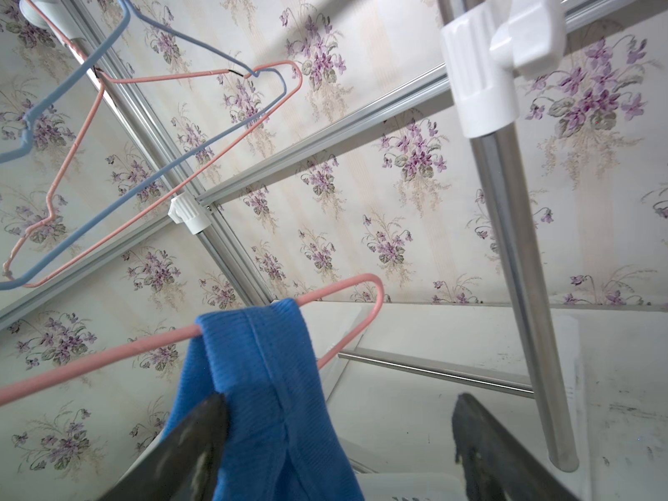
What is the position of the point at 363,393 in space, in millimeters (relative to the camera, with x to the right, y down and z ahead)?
(52, 237, 498)

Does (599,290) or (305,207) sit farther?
(305,207)

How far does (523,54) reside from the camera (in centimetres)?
11.7

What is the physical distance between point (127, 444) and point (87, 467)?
75mm

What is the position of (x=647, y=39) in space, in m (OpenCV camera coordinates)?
(0.337, -0.212, 0.297)

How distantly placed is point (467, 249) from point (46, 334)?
2.923 feet

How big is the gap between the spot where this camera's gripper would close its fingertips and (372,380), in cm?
45.6

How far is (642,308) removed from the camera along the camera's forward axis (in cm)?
41.6

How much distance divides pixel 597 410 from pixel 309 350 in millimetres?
413

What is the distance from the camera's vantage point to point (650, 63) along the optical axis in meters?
0.305

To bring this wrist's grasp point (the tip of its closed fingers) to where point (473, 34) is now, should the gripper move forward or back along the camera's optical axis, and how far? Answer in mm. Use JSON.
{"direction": "forward", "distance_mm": 30}

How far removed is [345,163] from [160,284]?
0.599 meters

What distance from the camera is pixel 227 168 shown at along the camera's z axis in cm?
76.0

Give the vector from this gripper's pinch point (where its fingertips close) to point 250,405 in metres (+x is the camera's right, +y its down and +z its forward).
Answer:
(-0.030, 0.000, 0.002)

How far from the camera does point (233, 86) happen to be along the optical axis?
609 millimetres

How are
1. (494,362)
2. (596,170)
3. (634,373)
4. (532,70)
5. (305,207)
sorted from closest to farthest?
(532,70)
(634,373)
(596,170)
(494,362)
(305,207)

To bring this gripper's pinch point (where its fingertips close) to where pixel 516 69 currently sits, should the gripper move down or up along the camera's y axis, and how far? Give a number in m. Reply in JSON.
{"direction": "up", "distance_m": 0.125}

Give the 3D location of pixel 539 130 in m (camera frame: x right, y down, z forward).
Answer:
(0.286, -0.156, 0.387)

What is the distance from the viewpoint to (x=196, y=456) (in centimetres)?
7.9

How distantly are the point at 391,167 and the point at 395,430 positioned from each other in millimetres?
413

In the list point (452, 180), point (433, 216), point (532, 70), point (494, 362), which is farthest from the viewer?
point (433, 216)

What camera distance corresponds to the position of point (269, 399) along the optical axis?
0.101 metres

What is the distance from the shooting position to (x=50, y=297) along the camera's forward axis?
23.23 inches

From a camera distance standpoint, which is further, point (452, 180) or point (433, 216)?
point (433, 216)

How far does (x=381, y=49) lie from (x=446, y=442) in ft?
1.776

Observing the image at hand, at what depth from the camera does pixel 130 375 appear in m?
0.710

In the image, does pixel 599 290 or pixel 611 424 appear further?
pixel 599 290
